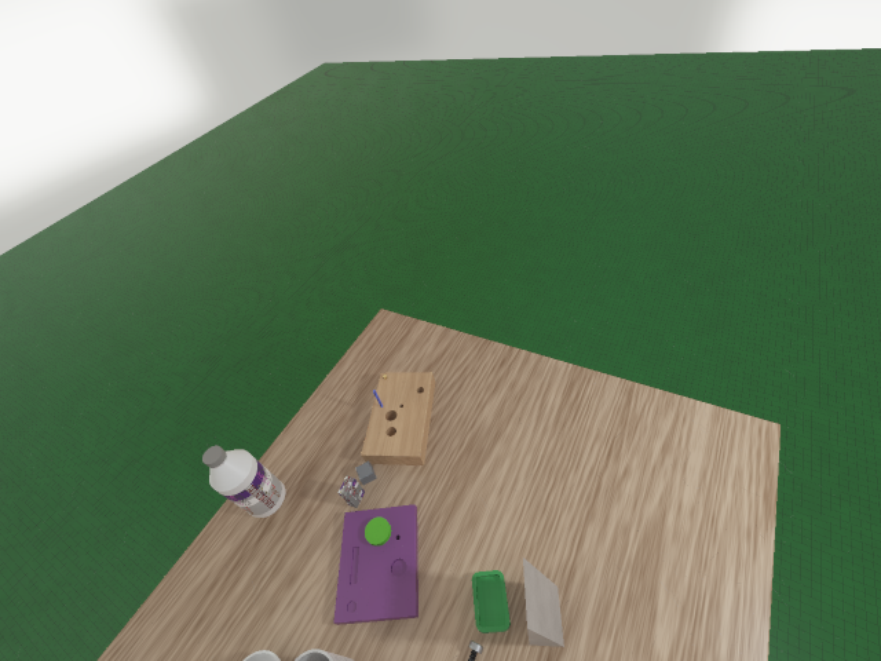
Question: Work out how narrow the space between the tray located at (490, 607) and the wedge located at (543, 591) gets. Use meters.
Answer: 0.024m

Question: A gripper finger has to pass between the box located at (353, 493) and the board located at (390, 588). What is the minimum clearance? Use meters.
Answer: 0.010m

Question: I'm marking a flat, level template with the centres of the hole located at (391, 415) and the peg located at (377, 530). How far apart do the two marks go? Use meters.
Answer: 0.200m

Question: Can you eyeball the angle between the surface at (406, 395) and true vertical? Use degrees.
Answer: 90 deg

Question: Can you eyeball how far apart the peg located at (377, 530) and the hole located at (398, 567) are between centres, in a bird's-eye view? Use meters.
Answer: 0.063m

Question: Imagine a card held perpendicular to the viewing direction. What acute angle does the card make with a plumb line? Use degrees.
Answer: 47 deg

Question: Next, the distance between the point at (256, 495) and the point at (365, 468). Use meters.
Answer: 0.178m

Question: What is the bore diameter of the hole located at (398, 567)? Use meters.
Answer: 0.024m

